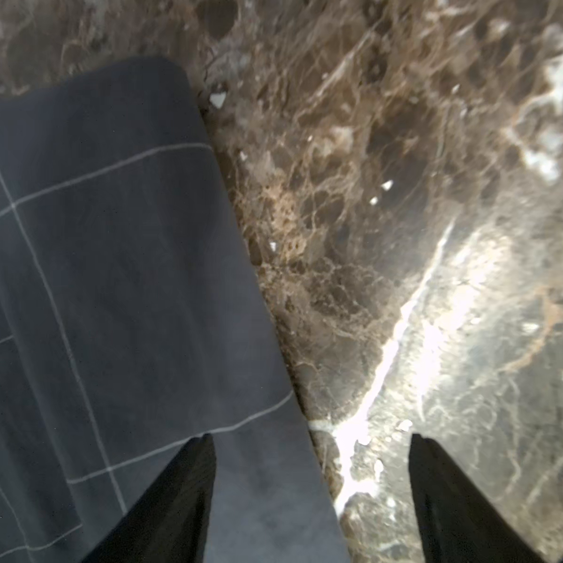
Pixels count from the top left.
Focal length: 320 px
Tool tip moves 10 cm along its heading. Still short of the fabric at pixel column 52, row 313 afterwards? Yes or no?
No.
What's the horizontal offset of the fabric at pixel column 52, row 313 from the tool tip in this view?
11.6 cm left.
